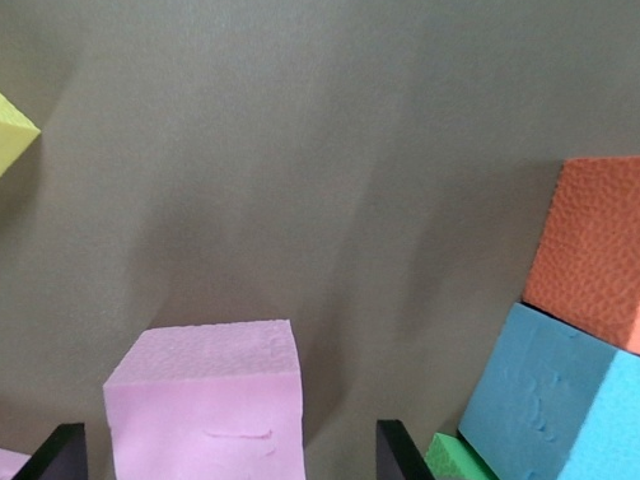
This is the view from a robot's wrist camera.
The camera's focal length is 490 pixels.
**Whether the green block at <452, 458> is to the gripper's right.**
yes

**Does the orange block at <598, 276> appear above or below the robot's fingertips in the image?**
above

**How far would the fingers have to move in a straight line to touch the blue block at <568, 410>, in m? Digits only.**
0.109

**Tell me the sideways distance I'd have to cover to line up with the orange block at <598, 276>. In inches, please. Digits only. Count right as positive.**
+4.8

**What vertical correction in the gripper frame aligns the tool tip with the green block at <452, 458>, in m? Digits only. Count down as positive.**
+0.025

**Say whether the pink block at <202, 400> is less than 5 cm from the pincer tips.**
yes

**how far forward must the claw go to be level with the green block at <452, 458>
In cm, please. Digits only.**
2.4

